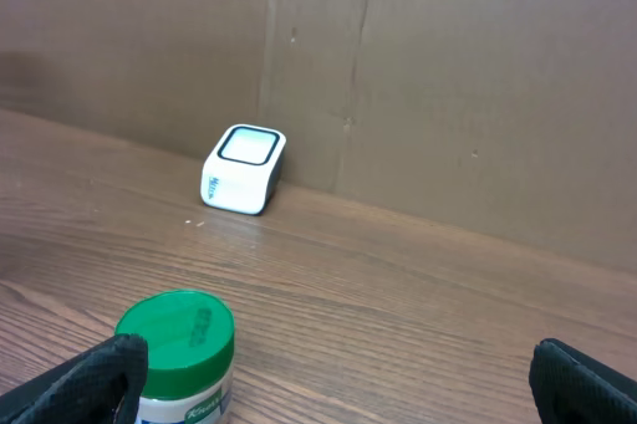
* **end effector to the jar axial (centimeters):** 11
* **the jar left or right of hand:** left
